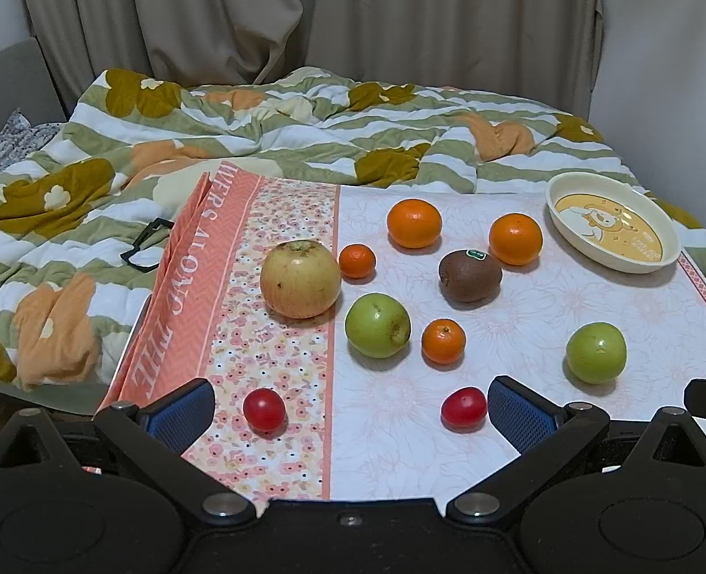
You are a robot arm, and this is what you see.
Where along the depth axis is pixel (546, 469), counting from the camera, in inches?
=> 2.8 in.
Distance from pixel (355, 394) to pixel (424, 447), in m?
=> 0.070 m.
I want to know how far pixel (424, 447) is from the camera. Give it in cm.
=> 29.8 cm.
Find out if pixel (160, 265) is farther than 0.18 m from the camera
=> Yes.
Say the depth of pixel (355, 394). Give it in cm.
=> 33.4 cm.
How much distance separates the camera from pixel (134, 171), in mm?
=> 905 mm.
